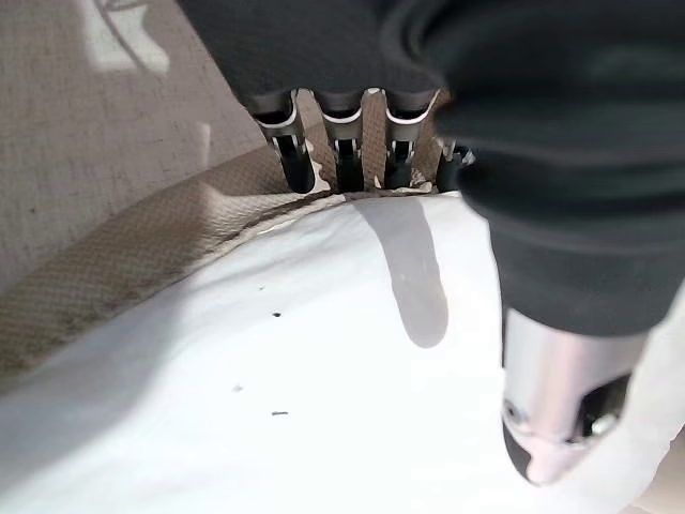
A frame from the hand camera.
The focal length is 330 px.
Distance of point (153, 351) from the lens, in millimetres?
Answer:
121mm.
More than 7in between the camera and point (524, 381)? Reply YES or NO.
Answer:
NO.
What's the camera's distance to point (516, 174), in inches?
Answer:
2.4in.
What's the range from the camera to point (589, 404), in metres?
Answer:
0.085m.
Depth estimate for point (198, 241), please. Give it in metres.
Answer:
0.130m.
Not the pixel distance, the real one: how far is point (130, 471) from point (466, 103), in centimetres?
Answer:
15.2cm.
